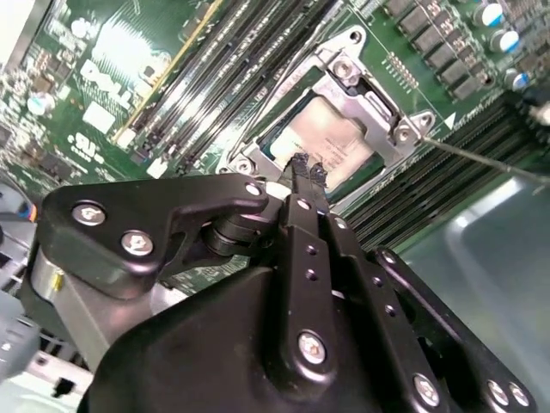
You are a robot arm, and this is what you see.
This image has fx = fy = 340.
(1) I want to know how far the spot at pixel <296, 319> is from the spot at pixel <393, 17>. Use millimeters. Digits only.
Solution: 140
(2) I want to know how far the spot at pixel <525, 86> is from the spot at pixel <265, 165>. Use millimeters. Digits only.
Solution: 129
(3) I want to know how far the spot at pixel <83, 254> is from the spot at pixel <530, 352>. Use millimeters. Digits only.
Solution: 166
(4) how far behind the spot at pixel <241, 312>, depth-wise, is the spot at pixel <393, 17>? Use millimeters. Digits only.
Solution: 76
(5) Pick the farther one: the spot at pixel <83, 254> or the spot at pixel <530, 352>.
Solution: spot at pixel <530, 352>
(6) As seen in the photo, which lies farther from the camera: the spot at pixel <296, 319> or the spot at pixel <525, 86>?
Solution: spot at pixel <525, 86>
